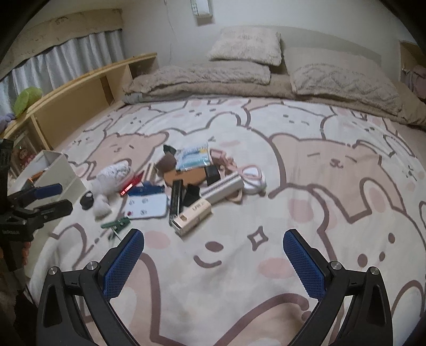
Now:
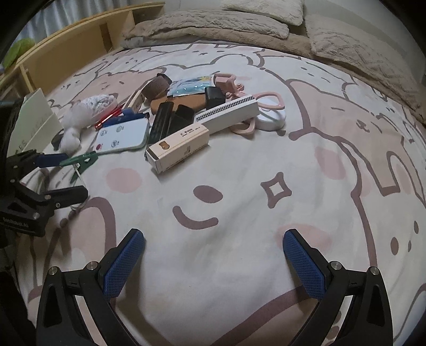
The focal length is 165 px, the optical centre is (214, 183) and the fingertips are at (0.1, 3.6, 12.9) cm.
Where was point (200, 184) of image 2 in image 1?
[209, 241]
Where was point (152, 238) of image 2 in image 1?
[181, 275]
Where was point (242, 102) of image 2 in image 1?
[231, 180]
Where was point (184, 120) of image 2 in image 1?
[193, 196]
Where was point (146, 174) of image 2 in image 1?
[172, 236]
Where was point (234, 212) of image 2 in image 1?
[231, 255]
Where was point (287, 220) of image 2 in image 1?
[265, 257]
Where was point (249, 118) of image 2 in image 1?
[237, 188]
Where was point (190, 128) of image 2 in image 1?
[198, 203]
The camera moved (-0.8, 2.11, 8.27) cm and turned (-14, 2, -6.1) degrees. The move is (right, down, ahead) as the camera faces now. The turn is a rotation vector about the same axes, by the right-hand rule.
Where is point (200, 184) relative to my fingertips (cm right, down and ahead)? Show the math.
In image 1: (209, 241)
Lens distortion: too large to triangulate
Depth ≈ 13.6 cm
Right of the camera = (x - centre x) · depth / focal length = (200 - 214) · 13.6 / 165 = -1.2 cm
Down from the camera = (y - centre y) · depth / focal length = (184 - 183) · 13.6 / 165 = 0.1 cm
From the fingertips = (right, down, depth) - fingertips = (-1.2, 0.1, 13.6) - (0.1, 3.6, 12.9) = (-1.3, -3.5, 0.7) cm
Between the fingers? no
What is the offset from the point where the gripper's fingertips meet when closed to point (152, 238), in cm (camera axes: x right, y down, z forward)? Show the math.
In image 1: (181, 275)
Lens distortion: noticeable, but triangulation still works here
Without the rotation = (181, 275) rotated by (14, -2, 6.1) degrees = (172, 224)
Parallax in x = 172 - 152 = 20 px
Pixels from centre = 172 - 214 = -42 px
Depth = (focal length · move right - pixels from centre · move ahead) / parallax = (165 · (-0.8) - (-42) · 8.27) / 20 = (-132 - (-347.34)) / 20 = 215.34 / 20 = 10.8 cm
Right of the camera ≈ -4.5 cm
Down from the camera ≈ 4.0 cm
From the fingertips = (right, down, depth) - fingertips = (-4.5, 4.0, 10.8) - (0.1, 3.6, 12.9) = (-4.6, 0.4, -2.1) cm
Between the fingers? maybe
